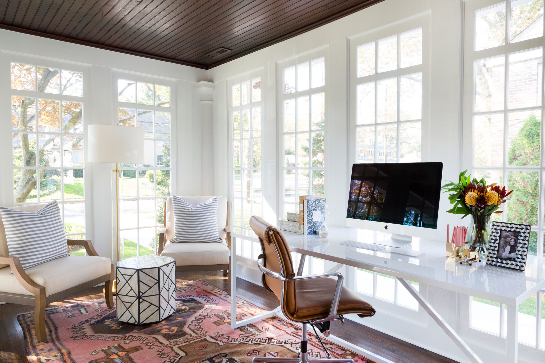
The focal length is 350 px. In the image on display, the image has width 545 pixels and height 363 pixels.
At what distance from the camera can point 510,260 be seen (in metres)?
1.69

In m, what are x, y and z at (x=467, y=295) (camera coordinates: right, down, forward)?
(1.33, 0.78, 2.41)

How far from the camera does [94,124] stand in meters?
3.86

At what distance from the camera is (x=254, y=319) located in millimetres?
2912

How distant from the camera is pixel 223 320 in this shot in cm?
293

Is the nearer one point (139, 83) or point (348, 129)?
point (348, 129)

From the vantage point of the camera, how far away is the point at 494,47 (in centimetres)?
224

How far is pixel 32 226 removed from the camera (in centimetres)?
291

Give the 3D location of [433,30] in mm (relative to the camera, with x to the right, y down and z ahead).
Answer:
(1138, -1071, 2491)

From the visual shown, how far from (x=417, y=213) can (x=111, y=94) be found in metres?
3.56

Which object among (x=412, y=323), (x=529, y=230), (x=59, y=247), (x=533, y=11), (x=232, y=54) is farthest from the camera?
(x=232, y=54)

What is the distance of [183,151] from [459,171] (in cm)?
332

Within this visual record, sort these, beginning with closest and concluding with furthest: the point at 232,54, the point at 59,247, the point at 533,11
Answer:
the point at 533,11 < the point at 59,247 < the point at 232,54

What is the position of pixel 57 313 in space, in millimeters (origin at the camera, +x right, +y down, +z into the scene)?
(-1875, 1151, 3064)

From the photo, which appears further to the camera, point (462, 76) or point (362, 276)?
point (362, 276)

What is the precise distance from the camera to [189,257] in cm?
357

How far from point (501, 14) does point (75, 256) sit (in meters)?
3.75

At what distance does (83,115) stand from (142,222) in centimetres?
141

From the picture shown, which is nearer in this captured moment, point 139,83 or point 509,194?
point 509,194

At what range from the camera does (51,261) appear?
2958 mm

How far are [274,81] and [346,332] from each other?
2.56 m

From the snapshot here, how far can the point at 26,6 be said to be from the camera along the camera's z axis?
9.64 feet

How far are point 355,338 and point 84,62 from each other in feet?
12.6
